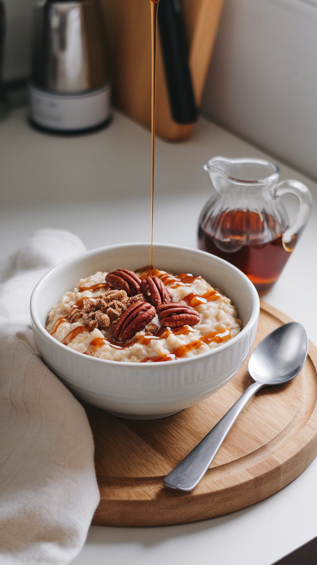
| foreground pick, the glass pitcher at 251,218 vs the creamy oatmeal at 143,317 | creamy oatmeal |
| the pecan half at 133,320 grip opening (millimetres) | 16 |
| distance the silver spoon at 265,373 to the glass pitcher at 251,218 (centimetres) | 15 |
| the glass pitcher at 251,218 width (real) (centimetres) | 9 |
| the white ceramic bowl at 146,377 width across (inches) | 5 |
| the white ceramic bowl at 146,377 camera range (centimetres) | 54 |
